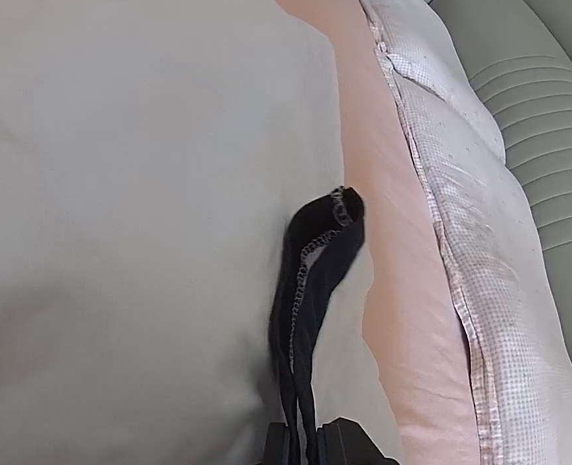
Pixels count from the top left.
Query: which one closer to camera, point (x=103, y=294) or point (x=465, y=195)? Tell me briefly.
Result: Point (x=103, y=294), it seems.
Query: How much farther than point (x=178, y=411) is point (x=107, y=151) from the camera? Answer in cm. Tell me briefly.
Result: Point (x=107, y=151) is 2.4 cm farther back.
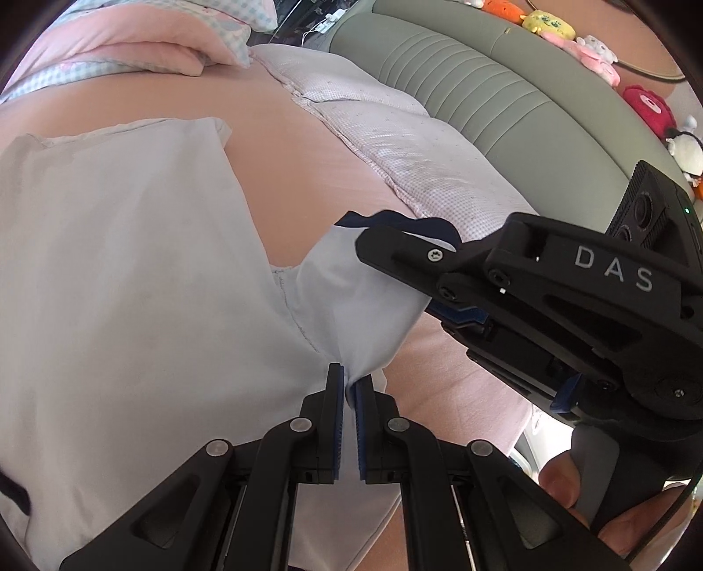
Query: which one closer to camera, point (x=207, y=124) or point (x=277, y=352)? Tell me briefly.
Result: Point (x=277, y=352), it seems.
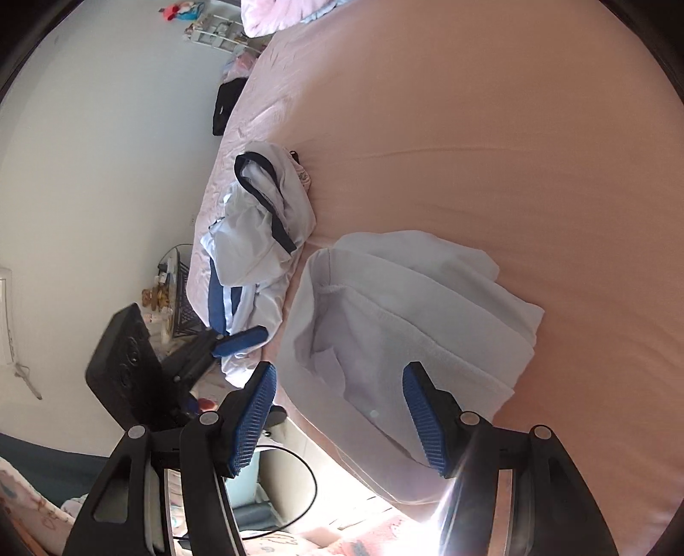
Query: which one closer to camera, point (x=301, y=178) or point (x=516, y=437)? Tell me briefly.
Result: Point (x=516, y=437), it seems.
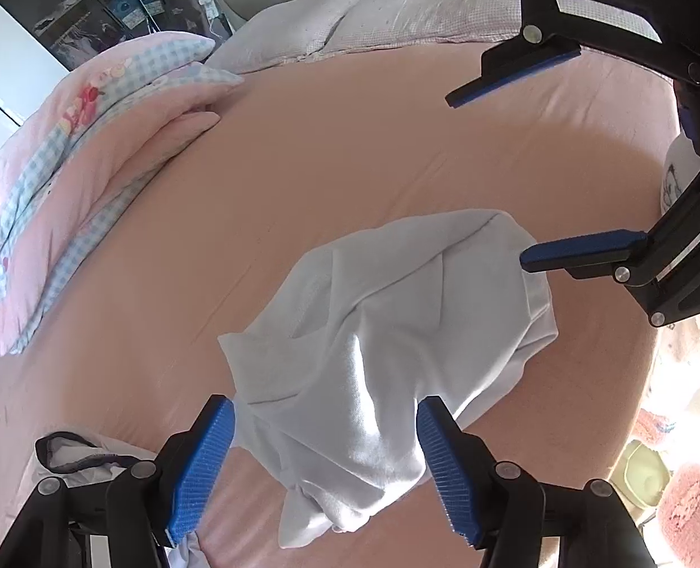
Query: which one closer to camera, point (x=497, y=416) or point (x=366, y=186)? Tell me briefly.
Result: Point (x=497, y=416), it seems.
